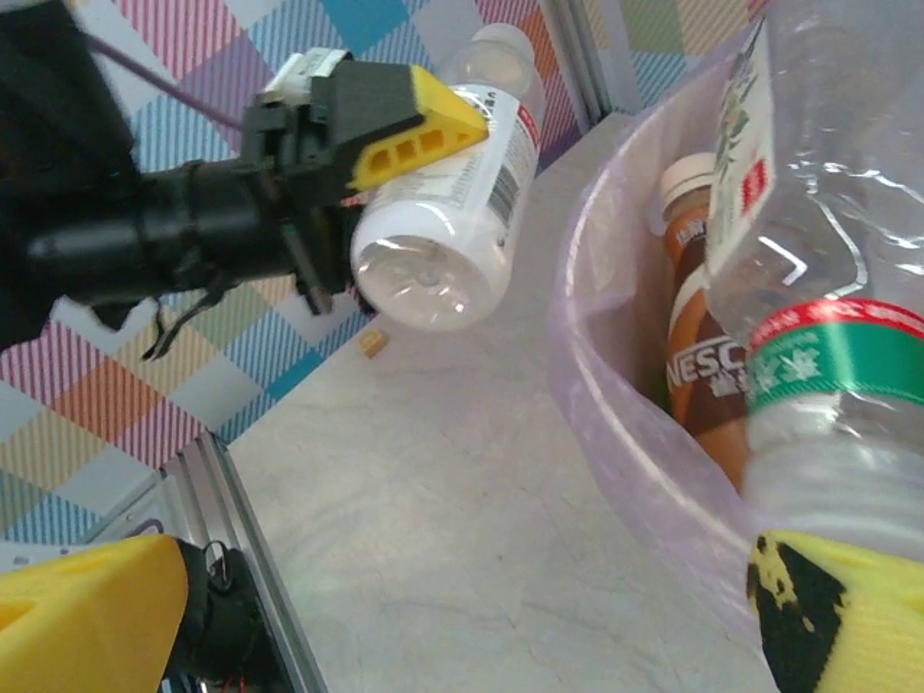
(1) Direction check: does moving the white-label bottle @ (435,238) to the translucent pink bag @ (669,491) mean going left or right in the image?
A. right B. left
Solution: A. right
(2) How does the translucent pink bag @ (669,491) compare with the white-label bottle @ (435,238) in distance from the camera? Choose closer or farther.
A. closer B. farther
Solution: A. closer
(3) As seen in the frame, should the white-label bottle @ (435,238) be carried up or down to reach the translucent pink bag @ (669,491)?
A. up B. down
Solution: B. down
